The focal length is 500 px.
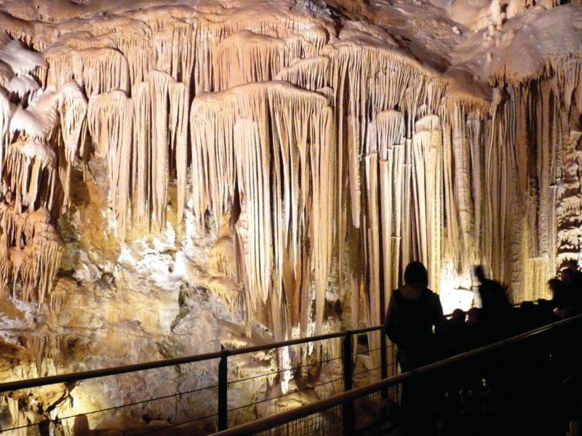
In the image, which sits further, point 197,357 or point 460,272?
point 460,272

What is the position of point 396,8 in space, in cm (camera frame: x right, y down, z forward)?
(131, -259, 611)

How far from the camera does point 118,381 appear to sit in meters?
8.03

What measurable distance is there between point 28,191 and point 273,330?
3534 millimetres

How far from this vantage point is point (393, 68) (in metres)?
5.37

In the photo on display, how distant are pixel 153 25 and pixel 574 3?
15.1ft

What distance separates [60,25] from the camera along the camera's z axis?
571cm

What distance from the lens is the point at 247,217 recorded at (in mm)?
5473

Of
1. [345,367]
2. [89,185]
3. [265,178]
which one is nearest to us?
[345,367]

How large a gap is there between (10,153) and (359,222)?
4.18m

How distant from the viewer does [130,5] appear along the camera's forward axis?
18.4 feet

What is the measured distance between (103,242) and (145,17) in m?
3.82

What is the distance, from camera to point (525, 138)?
239 inches

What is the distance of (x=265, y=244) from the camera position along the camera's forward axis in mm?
5507

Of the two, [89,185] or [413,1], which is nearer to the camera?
[413,1]

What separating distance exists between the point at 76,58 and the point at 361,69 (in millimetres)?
3169

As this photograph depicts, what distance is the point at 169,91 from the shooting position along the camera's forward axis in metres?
5.57

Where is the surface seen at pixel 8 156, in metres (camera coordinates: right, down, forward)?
(-3.26, -0.71, 5.75)

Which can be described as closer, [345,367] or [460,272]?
[345,367]

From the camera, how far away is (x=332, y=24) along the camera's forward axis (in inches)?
201

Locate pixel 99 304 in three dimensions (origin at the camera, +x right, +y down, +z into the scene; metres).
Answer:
(-3.04, 1.37, 7.88)

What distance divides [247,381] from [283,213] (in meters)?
3.47

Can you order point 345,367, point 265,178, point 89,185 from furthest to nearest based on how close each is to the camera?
point 89,185
point 265,178
point 345,367
